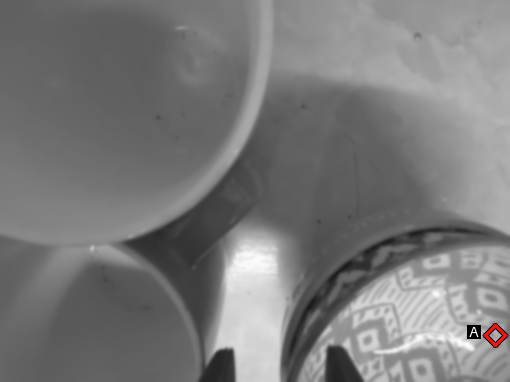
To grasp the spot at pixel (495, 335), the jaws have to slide right.
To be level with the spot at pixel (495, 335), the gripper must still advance 3 centimetres.
